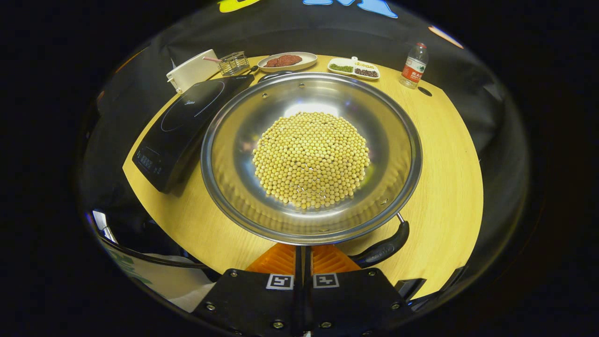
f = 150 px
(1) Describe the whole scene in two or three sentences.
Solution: A wide-angle view from above a gripper shows a light wooden table with a shiny metal pan holding many small, round, pale yellow pieces. A black cooktop sits to the left of the pan, and a wire basket, a plate of reddish food, a white divided dish and a clear bottle with a red and white label are along the far side. The surroundings are dark, and the black and orange gripper is visible at the bottom.
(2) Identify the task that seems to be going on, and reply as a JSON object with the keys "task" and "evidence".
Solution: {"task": "preparing to cook", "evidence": "a metal pan, a cooktop and dishes of ingredients are set out on a table in front of a gripper"}
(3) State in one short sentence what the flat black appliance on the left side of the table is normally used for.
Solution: It is normally used for heating pans and pots to cook food.
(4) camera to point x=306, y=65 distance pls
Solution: I'd estimate 34.0 cm.
